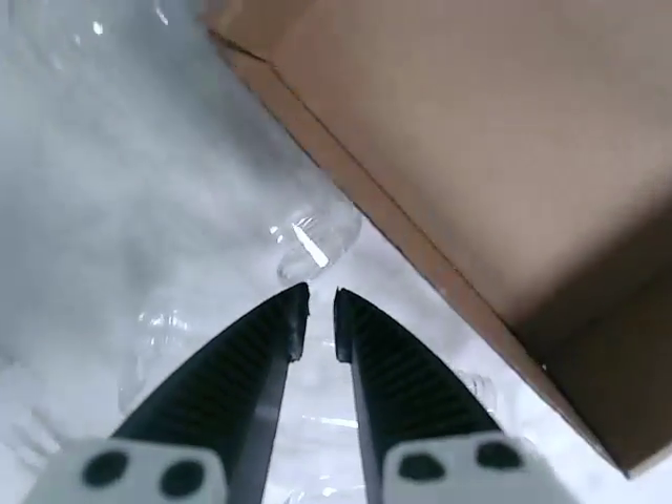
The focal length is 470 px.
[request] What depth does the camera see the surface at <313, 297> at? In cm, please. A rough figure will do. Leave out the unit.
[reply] 16
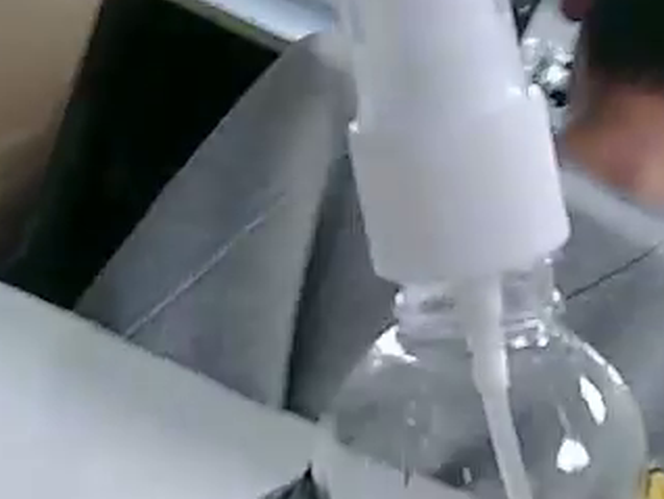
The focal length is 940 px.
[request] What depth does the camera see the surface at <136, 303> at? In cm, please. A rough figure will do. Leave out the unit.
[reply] 51
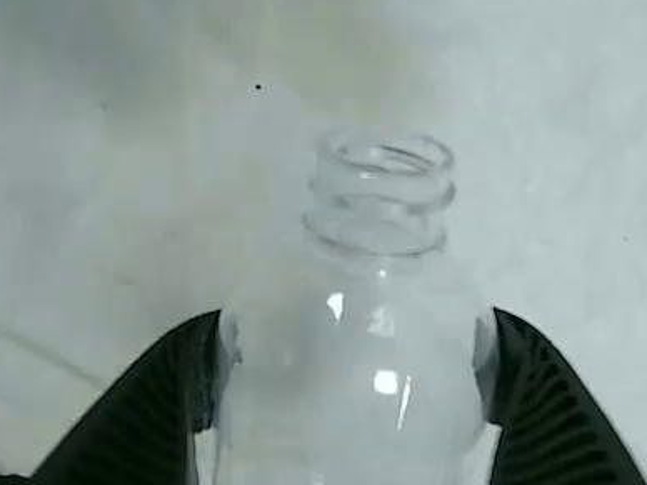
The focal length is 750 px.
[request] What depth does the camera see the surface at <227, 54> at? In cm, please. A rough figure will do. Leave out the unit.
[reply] 15
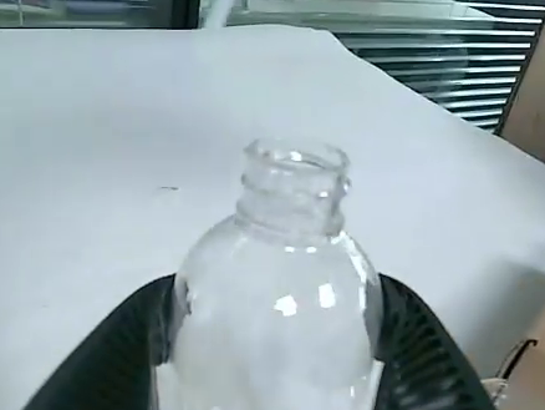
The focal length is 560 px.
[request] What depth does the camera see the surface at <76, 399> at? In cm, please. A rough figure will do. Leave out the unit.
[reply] 9
